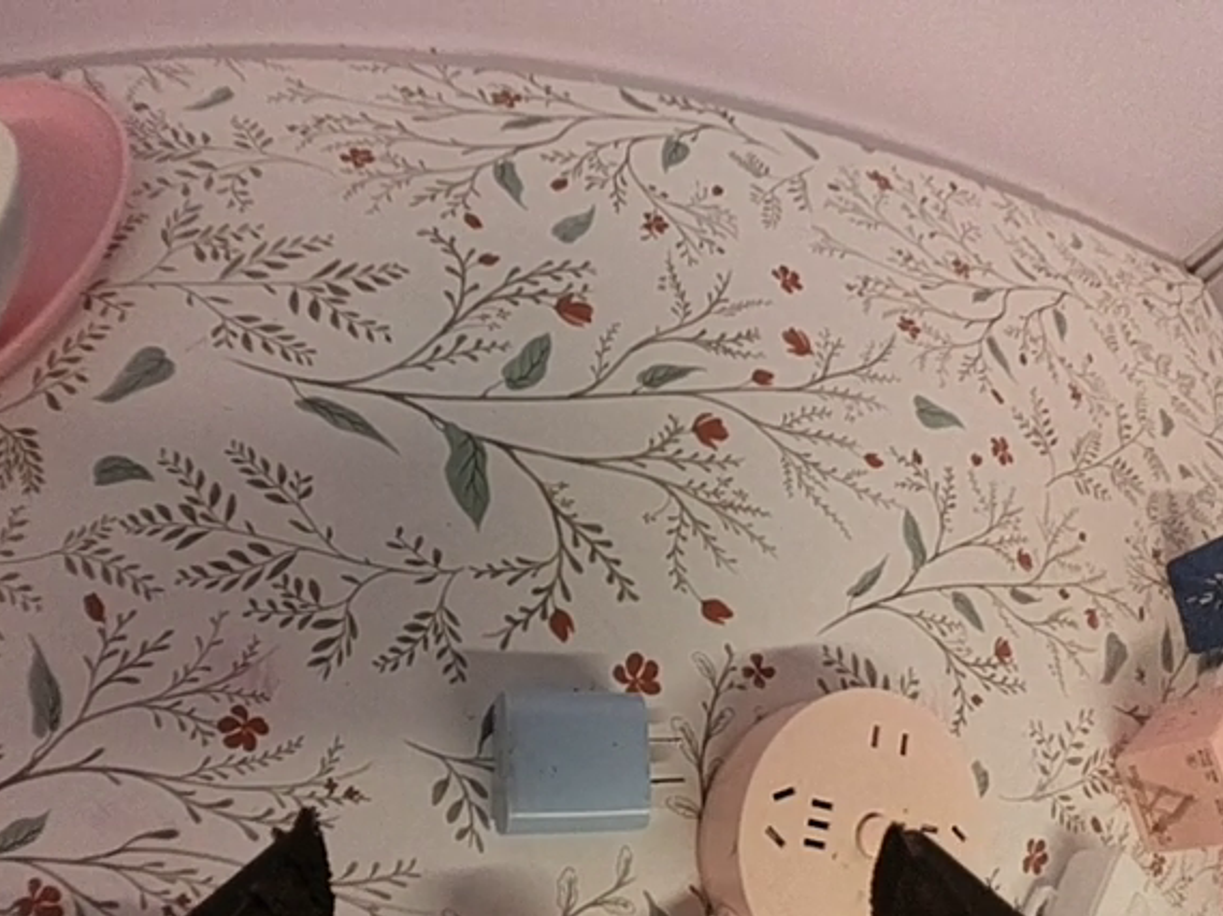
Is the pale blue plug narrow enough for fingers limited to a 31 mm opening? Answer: nope
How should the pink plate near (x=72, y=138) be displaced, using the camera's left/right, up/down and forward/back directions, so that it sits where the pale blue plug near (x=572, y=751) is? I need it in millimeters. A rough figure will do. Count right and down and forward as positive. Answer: [+221, +228, -35]
